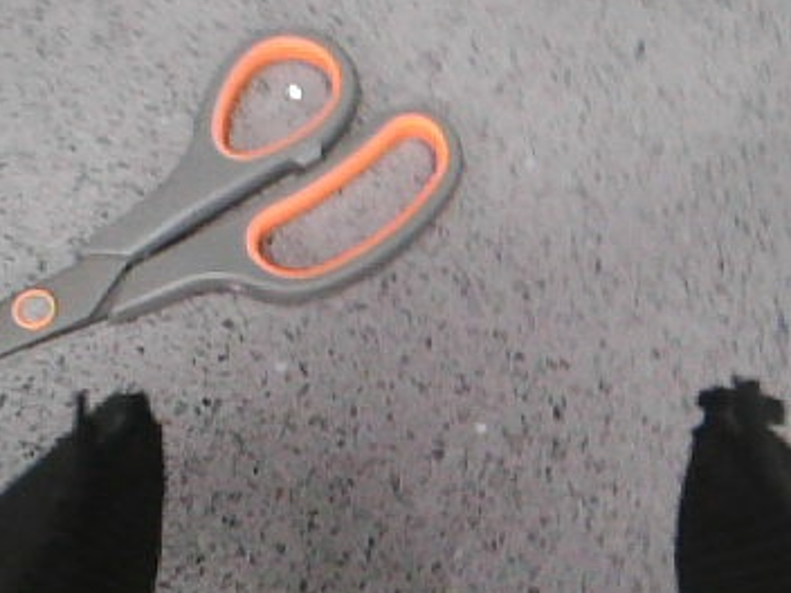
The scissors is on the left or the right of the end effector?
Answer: Left.
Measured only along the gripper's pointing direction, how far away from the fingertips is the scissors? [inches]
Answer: 7 inches more.
